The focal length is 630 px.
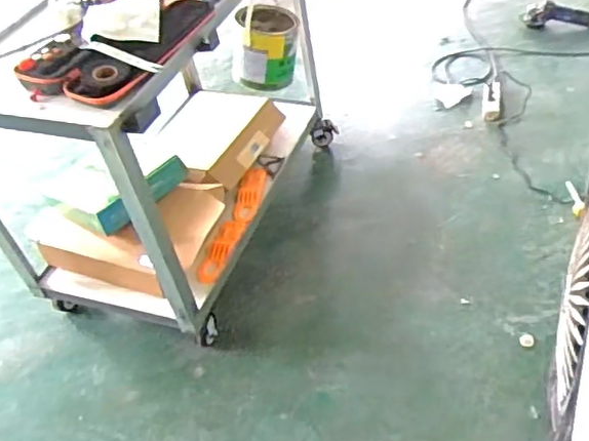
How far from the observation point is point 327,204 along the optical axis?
193.6cm

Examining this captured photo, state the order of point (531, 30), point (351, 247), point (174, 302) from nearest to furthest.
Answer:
1. point (174, 302)
2. point (351, 247)
3. point (531, 30)

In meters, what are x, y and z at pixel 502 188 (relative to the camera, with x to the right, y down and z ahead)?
(0.620, -0.097, 1.859)

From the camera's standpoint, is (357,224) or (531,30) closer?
(357,224)

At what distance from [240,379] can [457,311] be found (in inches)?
22.57

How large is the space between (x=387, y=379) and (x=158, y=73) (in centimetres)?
87.7

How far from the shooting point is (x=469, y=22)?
7.998ft

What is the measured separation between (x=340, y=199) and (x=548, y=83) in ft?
2.852

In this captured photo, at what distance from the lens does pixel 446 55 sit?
8.000 ft

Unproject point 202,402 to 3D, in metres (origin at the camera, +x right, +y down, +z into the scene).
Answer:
(-0.216, 0.429, 1.513)

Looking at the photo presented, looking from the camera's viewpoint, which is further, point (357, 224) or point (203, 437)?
point (357, 224)

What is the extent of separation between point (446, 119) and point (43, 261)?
1312mm

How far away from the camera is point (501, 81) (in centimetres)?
214.4

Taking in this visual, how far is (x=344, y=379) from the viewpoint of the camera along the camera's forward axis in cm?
153.4

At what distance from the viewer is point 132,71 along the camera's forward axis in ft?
3.883

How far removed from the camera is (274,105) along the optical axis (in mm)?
1915

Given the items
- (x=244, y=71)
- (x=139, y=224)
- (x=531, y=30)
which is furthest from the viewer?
(x=531, y=30)

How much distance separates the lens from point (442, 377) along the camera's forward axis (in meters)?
1.484

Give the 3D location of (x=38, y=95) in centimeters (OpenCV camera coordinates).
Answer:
(-48.9, -23.9, 121.7)

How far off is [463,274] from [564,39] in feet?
3.935

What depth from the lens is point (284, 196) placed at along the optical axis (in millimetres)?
1942

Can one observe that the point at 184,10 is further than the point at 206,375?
No

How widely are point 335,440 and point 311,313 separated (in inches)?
14.59
